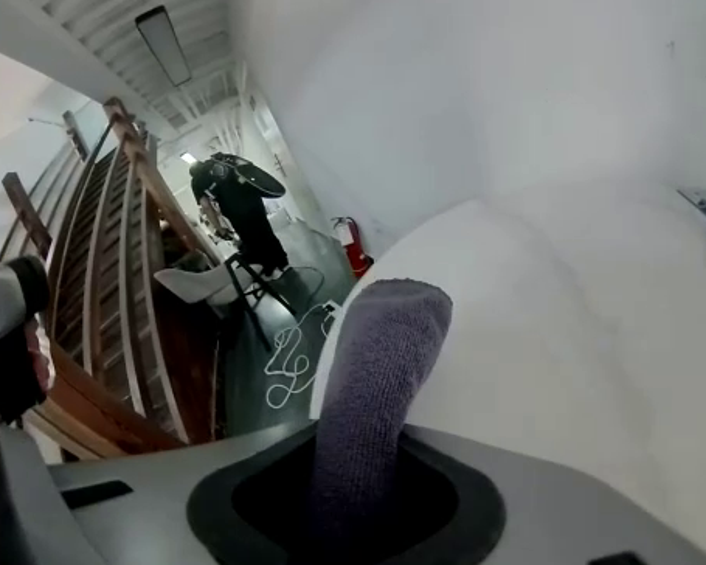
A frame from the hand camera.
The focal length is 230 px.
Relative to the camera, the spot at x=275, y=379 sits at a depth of 1.311 metres.
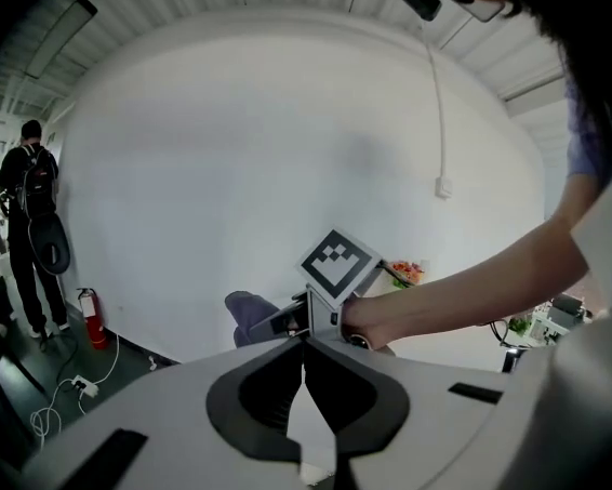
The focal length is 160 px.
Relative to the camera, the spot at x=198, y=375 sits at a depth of 0.052 metres.
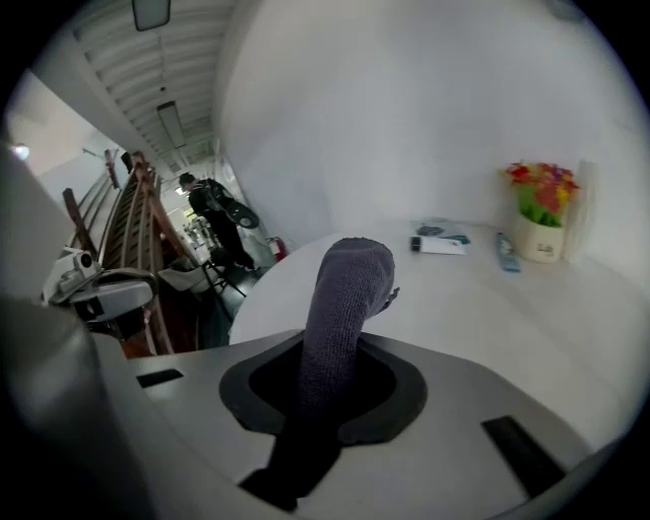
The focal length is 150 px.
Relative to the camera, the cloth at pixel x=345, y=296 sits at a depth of 0.086 metres.
